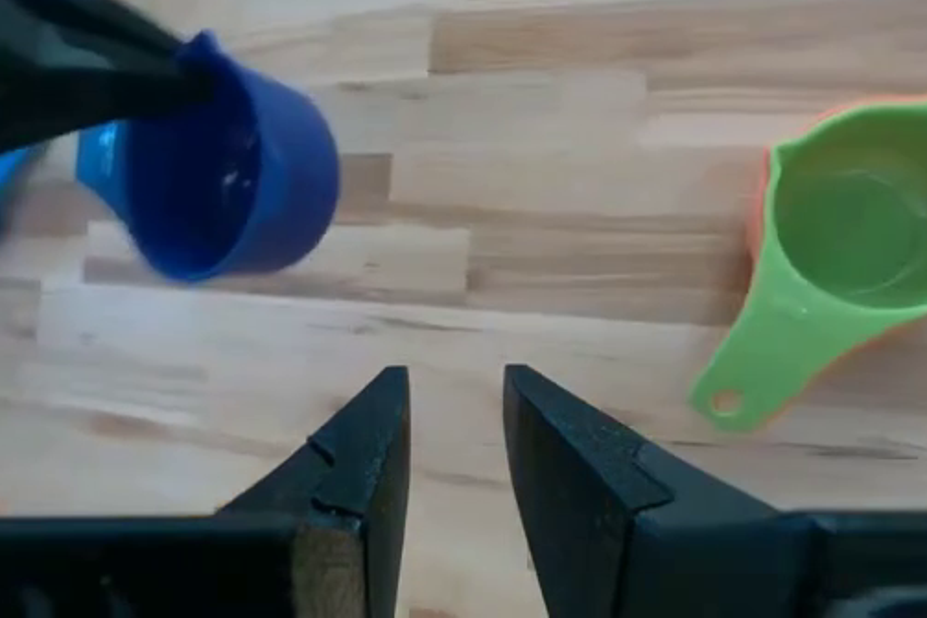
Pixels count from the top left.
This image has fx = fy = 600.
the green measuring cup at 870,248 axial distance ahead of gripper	150 mm
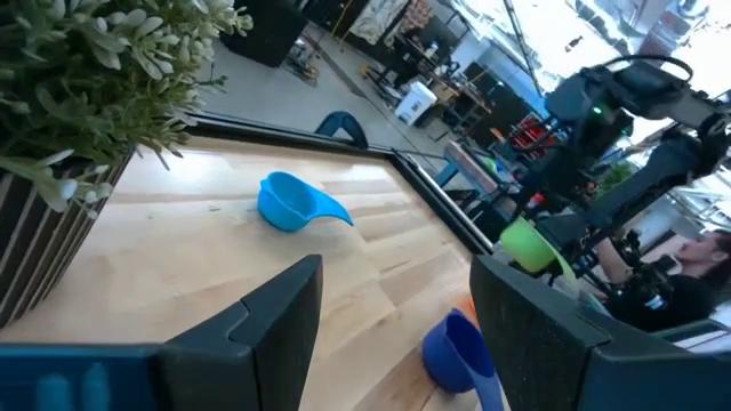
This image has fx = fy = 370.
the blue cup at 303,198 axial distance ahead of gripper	304 mm
